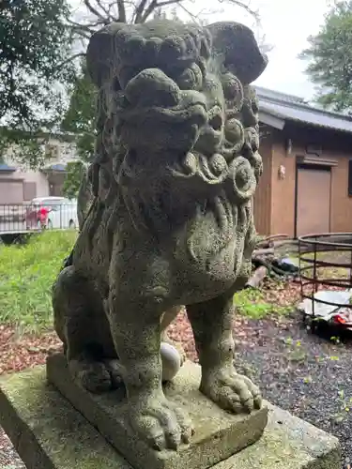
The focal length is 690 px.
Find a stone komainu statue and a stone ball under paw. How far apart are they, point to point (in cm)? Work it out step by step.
Stone komainu statue: at (165, 216), depth ≈ 115.2 cm
Stone ball under paw: at (170, 361), depth ≈ 138.3 cm
Gap across the image ≈ 28.7 cm
Depth gap = 138.3 − 115.2 = 23.1 cm
Distance = √(gap across the image² + depth gap²) = √(28.7² + 23.1²) = 36.8 cm
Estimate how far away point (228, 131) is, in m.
1.166
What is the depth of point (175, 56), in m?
1.093
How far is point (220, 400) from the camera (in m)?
1.306
